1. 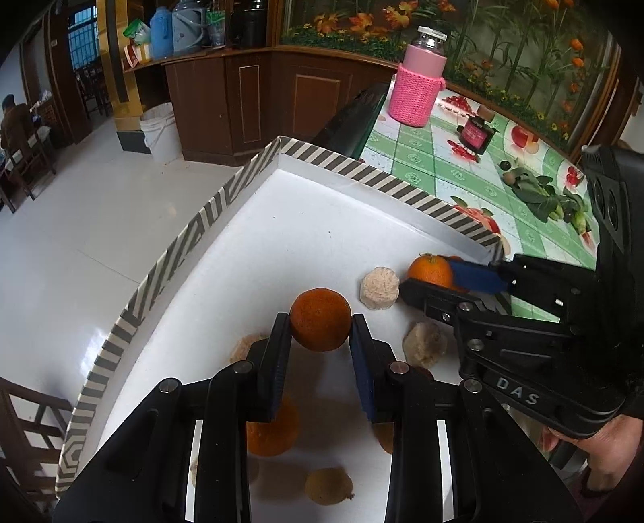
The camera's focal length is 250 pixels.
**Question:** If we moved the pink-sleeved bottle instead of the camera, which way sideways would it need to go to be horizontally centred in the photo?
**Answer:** Left.

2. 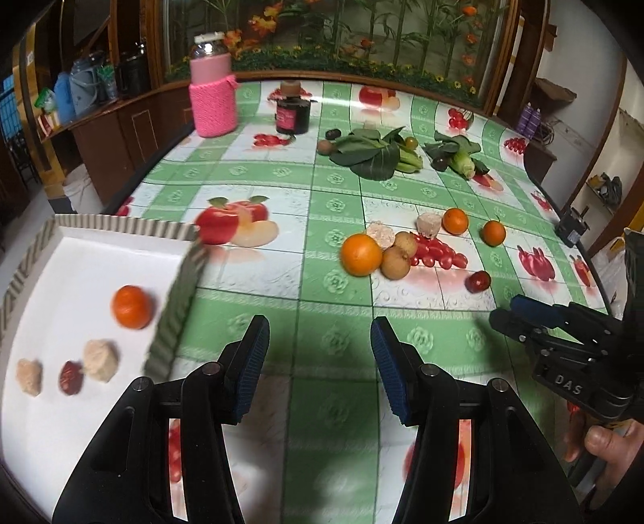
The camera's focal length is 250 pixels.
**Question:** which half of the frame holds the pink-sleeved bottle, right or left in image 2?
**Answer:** Left.

